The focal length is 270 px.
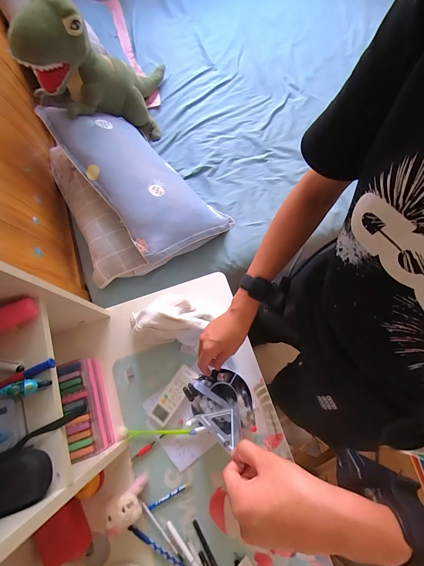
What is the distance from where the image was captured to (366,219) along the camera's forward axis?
247 mm

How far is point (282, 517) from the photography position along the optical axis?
0.227 metres

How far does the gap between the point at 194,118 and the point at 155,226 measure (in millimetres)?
754

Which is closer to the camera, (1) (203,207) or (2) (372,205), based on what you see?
(2) (372,205)

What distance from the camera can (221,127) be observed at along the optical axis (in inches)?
49.49

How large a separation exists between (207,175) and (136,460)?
3.400ft

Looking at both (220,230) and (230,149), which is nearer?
(220,230)

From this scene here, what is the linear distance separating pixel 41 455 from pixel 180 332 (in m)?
0.314

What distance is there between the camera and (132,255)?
878 mm

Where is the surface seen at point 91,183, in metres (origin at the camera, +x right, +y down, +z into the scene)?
(-0.395, -0.327, 0.872)

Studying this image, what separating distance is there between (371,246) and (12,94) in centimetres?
129.9

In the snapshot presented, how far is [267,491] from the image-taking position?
23.8cm

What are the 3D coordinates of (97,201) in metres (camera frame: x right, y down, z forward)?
(-0.397, -0.284, 0.923)

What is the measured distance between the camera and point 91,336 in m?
0.659

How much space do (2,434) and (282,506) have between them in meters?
0.372

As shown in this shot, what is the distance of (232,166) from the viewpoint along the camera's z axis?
1163 mm

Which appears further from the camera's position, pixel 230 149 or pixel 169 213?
pixel 230 149

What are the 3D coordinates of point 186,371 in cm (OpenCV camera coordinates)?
(-5.9, 20.2, 60.8)

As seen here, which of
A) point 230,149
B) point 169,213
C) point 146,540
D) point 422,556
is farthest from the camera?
point 230,149

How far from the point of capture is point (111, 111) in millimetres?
1079

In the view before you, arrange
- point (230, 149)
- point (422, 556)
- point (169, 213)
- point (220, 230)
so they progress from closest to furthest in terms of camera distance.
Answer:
point (422, 556) < point (169, 213) < point (220, 230) < point (230, 149)

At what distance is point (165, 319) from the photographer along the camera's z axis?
56.8 centimetres

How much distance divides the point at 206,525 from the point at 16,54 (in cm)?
123.4
